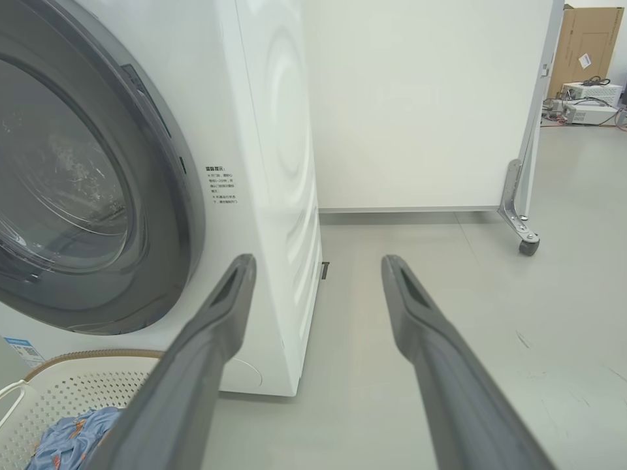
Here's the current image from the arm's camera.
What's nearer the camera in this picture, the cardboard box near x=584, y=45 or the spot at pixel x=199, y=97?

the spot at pixel x=199, y=97

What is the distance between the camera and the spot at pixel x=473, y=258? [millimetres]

roughly 928 mm

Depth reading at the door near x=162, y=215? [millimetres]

roughly 351 mm

